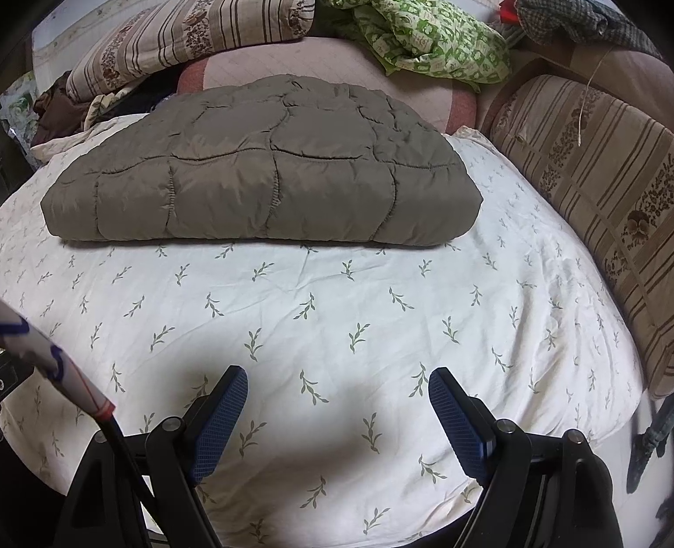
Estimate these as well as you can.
What's the camera depth reading for pixel [548, 372]? Tell me briefly. 17.4 centimeters or so.
Has pixel [383, 268] got more than 30 centimeters of space between it and the camera? Reply YES or NO. NO
Pixel [466, 228] from pixel [203, 502], distance? Tell me briefly. Around 31.9 centimeters.
